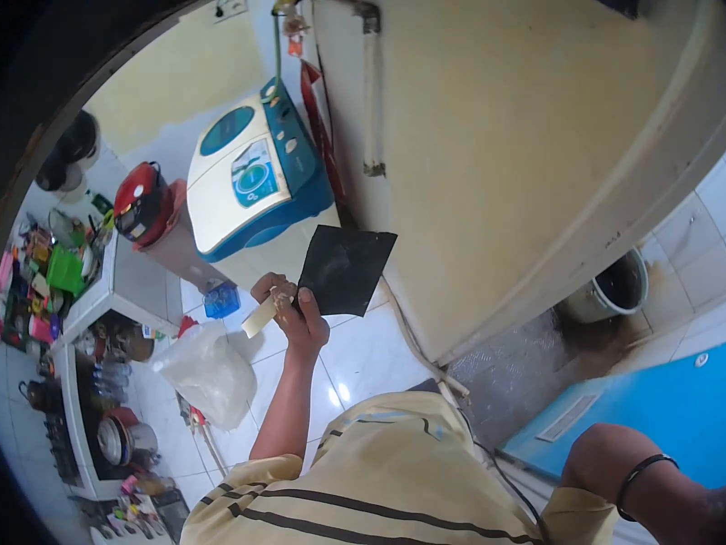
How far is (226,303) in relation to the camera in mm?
1455

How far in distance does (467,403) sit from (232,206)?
1360mm

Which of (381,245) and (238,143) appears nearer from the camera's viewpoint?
(381,245)

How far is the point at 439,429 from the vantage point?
0.433 metres

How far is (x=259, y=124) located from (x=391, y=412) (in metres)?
1.000

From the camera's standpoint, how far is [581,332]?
1.299 m

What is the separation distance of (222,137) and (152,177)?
383mm

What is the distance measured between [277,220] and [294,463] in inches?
24.12

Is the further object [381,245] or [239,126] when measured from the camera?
[239,126]

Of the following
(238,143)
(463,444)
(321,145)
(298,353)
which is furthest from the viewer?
(321,145)

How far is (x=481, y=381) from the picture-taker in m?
1.295

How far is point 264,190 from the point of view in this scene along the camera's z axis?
73.4cm

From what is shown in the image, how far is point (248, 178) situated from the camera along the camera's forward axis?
0.765 metres

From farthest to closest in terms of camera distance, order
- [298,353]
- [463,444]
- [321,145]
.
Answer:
[321,145] → [463,444] → [298,353]

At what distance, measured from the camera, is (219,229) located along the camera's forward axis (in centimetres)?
73.4

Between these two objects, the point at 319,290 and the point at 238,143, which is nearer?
the point at 319,290

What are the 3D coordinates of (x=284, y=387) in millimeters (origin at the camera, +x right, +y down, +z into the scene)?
(-117, 166, 371)

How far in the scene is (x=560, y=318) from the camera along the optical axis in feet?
4.497

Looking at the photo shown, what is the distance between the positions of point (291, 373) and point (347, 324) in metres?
0.974

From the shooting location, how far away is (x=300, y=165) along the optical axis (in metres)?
0.721

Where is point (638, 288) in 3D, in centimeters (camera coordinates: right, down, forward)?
(149.7, 8.9, 96.6)

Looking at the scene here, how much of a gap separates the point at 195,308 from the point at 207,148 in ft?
3.309

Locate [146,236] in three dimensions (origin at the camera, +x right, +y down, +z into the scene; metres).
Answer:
(-0.904, -0.144, 0.890)
